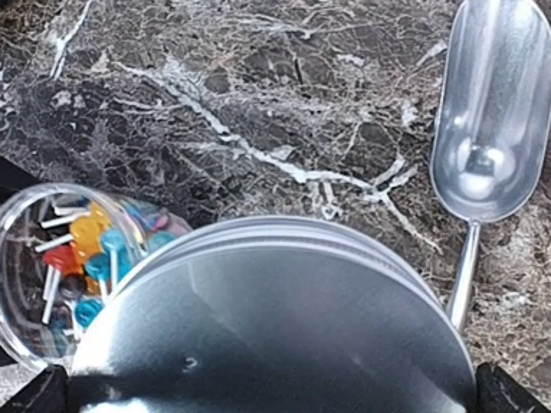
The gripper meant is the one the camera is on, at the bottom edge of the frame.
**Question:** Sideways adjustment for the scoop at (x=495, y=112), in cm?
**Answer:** right: 10.5 centimeters

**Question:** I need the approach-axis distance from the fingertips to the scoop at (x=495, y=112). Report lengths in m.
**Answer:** about 0.137 meters

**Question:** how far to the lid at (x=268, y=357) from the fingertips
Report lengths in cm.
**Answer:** about 1.6 centimeters

